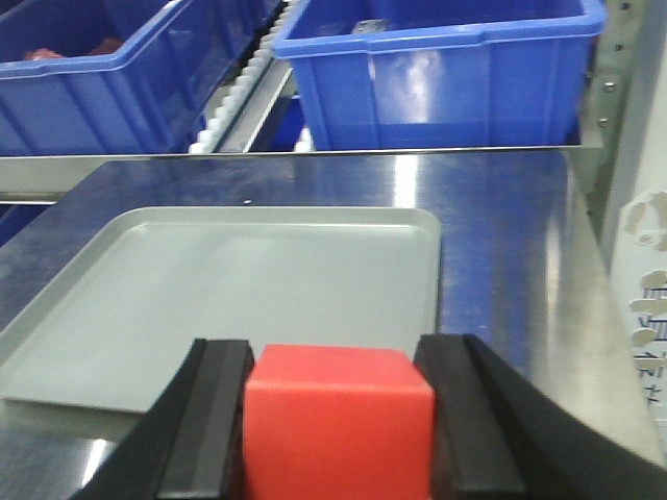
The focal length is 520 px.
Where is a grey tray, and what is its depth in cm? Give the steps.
Location: (207, 303)
Opposite edges: (23, 309), (435, 309)
Span in pixels = 435 − 23 = 412 px
Real span ≈ 35.5 cm
Depth = focal length × real span / span in pixels = 520 × 35.5 / 412 = 44.8 cm
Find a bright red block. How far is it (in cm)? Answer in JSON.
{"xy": [337, 427], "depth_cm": 8.6}
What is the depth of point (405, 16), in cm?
95.5
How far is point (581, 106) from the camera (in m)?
0.658
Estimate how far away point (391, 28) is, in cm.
96.0
